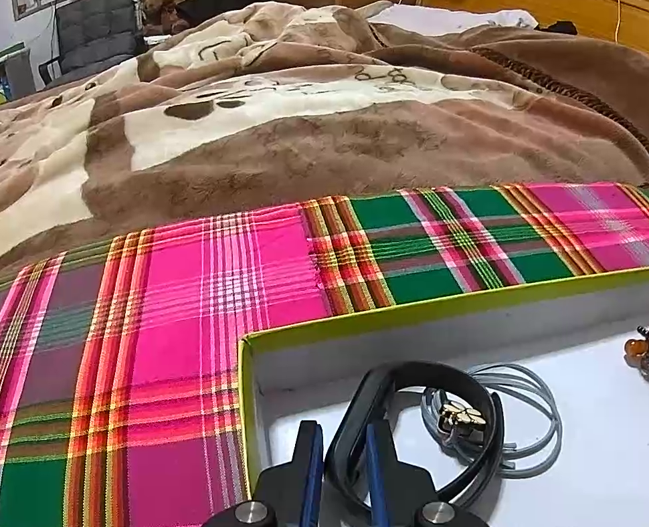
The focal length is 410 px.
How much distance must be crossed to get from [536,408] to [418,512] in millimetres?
98

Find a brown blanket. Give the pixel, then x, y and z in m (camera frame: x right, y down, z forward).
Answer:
(325, 126), at (0.000, -0.183, 0.526)

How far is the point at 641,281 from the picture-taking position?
16.7cm

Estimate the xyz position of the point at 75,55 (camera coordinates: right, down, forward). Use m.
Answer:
(-1.313, -1.157, 1.695)

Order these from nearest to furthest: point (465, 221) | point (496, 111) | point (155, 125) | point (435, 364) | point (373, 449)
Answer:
point (373, 449)
point (435, 364)
point (465, 221)
point (155, 125)
point (496, 111)

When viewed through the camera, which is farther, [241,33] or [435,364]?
[241,33]

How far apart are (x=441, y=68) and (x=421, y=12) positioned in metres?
0.73

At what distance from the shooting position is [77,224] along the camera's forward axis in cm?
38.5

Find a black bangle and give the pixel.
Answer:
[459,386]

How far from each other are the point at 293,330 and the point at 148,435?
2.89 inches

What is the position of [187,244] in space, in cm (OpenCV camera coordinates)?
(-8.3, -1.3, 23.8)

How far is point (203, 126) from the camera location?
543mm

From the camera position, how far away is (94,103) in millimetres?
704

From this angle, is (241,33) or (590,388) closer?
(590,388)

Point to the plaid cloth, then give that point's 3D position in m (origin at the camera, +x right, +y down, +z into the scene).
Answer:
(191, 340), at (-0.062, 0.034, 0.180)

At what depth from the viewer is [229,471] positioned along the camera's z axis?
0.13m

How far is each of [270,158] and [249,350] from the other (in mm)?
364

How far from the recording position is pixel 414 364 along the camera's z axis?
0.14 m

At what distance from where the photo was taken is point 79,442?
13.8 centimetres

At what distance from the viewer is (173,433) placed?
0.14m
